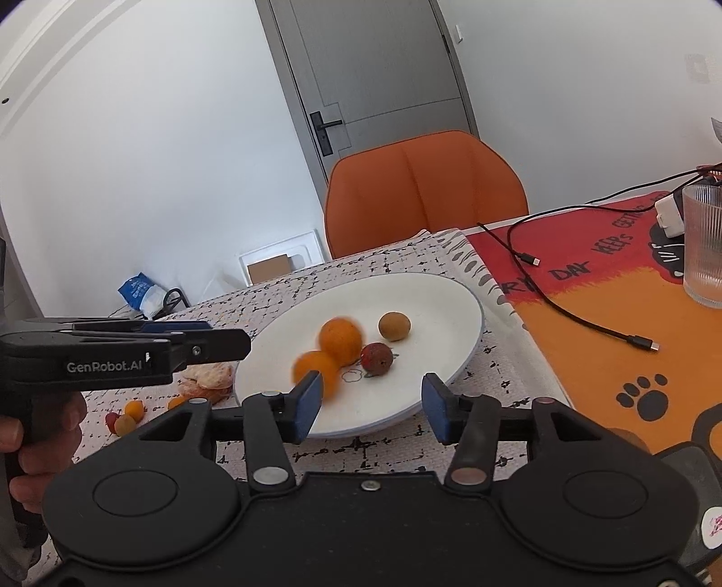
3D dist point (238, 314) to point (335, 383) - 27.0 cm
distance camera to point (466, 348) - 21.5 cm
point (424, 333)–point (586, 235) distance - 29.6 cm
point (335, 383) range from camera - 26.2 cm
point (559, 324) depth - 26.1 cm
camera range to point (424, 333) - 28.7 cm
